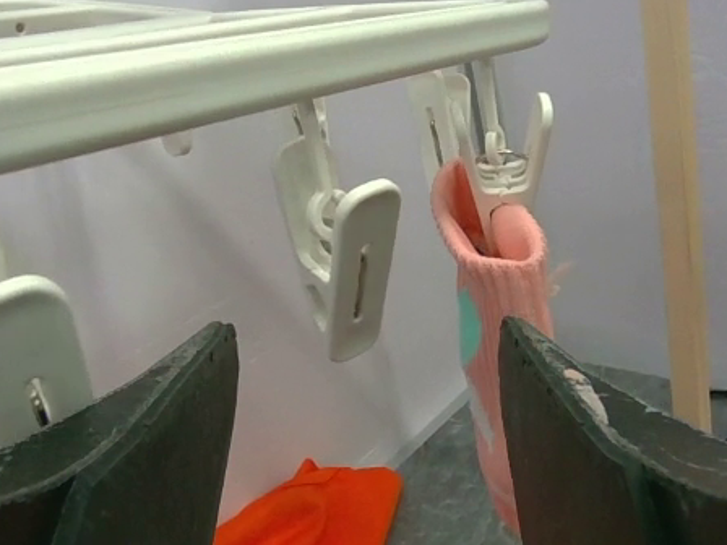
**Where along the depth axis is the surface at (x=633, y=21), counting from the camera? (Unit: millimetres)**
That's 639 millimetres.

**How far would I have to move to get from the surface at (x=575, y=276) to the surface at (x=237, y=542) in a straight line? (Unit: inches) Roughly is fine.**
~18 inches

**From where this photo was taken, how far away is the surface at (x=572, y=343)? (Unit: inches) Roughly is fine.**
It's about 33 inches away.

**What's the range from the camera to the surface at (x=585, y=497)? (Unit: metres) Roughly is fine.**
Maybe 0.09 metres.

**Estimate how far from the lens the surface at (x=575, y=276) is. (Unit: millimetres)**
About 799 millimetres.

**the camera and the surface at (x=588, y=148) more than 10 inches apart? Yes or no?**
Yes.

